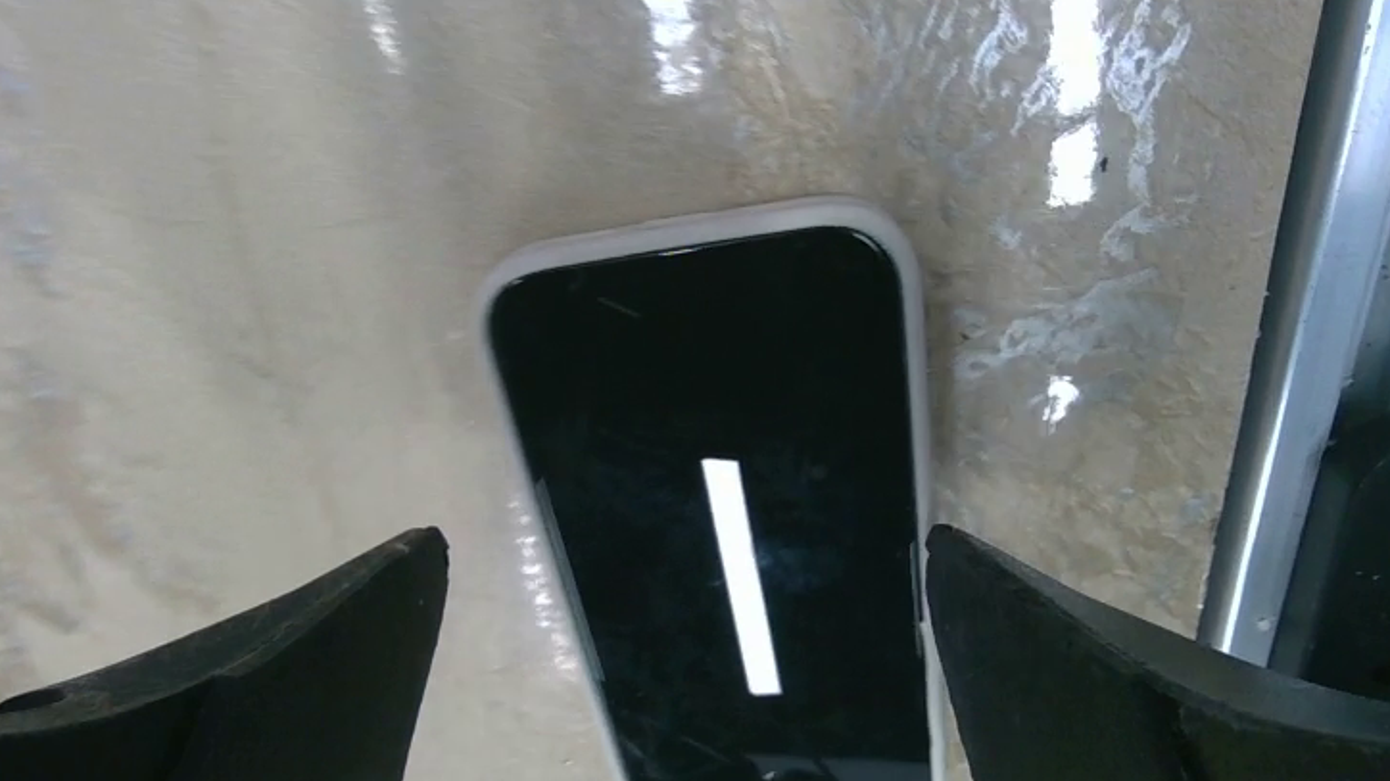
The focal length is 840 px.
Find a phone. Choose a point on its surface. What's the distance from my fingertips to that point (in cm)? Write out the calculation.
Where the fingertips would meet: at (678, 595), depth ≈ 14.8 cm
Phone: at (705, 338), depth ≈ 13.8 cm
Ahead = object depth − fingertip depth = 13.8 − 14.8 = -1.0 cm
Right of the fingertips ≈ 0.5 cm
Down from the fingertips ≈ -4.4 cm
Straight-line distance = √(ahead² + right² + down²) = √((-1.0)² + 0.5² + (-4.4)²) = 4.5 cm
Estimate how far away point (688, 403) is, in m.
0.14
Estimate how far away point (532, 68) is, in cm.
13.2
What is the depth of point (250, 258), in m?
0.15
